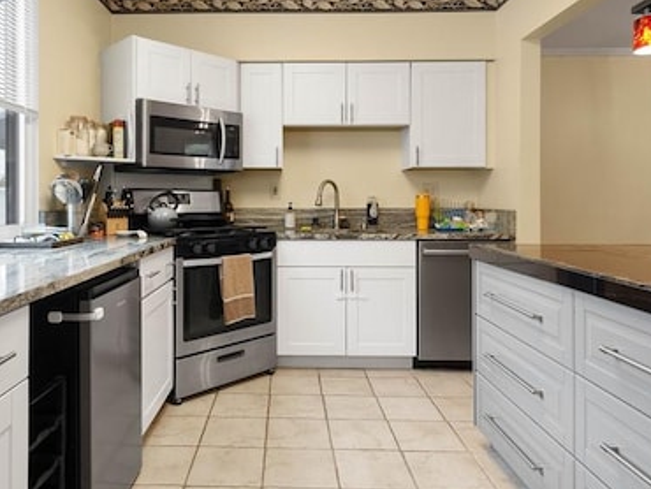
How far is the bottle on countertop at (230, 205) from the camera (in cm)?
374.6
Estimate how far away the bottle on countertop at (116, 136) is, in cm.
314.1
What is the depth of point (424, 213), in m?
3.664
